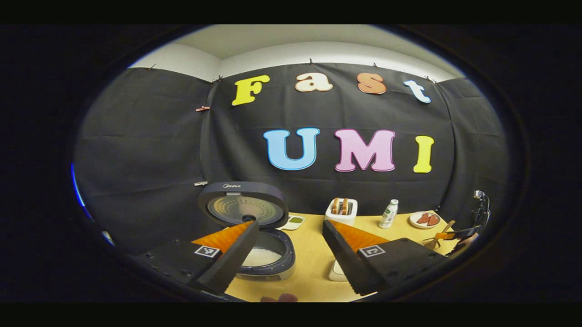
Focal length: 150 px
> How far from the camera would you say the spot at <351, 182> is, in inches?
30.1 inches.
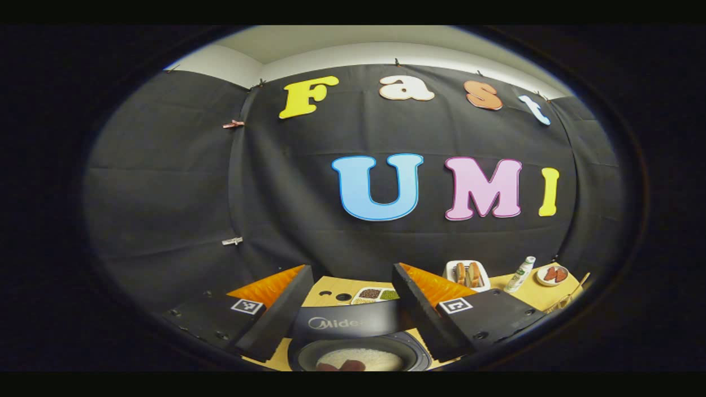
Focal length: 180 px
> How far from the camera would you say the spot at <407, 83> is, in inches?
23.2 inches.
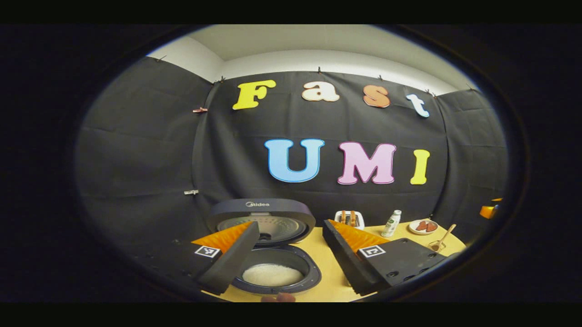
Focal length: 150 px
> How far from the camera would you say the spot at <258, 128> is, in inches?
32.5 inches.
